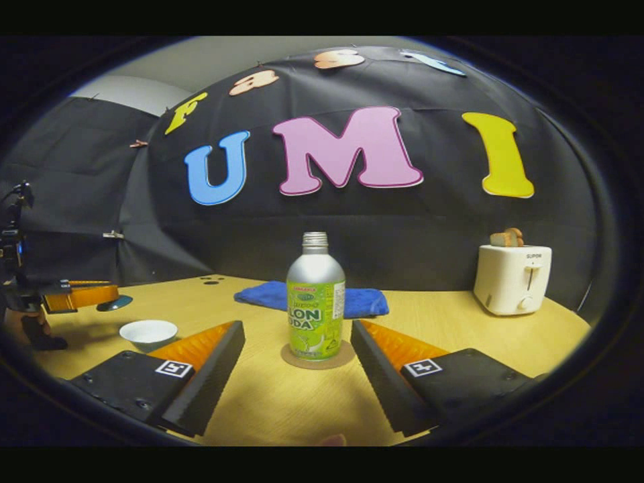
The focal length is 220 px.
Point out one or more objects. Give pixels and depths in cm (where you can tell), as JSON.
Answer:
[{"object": "round coaster", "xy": [319, 364], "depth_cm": 22.4}, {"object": "water bottle", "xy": [315, 298]}]

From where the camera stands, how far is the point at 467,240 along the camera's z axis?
0.440m

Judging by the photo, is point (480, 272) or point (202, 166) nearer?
point (480, 272)

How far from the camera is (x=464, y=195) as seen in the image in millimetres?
419

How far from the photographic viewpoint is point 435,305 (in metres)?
0.411

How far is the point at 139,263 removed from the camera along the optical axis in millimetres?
615

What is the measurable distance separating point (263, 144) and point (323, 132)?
17.7 cm

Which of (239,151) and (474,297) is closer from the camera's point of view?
(474,297)

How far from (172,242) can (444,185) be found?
927 millimetres

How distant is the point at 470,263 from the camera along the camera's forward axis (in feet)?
1.477

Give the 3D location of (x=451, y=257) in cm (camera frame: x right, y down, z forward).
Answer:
(32.8, 4.4, 46.7)

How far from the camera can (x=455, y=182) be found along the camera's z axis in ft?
1.375

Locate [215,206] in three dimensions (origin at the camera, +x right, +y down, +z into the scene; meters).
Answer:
(-0.349, -0.136, 0.635)

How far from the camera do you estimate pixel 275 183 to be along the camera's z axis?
1.824 ft

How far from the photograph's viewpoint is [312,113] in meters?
0.477

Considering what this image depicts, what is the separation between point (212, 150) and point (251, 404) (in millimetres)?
753

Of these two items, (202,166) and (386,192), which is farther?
(202,166)

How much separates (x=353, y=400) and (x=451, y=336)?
0.208 m
